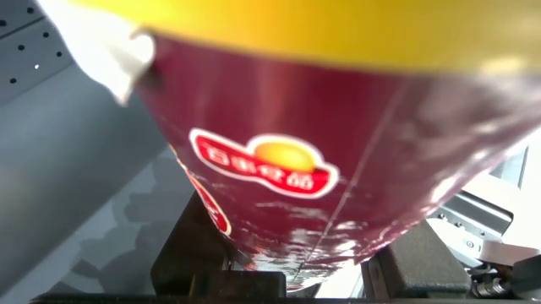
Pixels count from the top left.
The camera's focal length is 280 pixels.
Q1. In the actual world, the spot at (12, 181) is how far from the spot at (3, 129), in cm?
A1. It's about 5.8 cm.

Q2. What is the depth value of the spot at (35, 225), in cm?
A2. Depth: 21.6 cm.

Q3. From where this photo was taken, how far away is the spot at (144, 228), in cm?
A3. I'd say 22.8 cm.

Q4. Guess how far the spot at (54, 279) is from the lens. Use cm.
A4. Estimated at 19.9 cm.

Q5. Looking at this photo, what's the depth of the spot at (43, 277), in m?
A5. That's 0.199 m.

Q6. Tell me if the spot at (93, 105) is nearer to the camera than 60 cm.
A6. yep

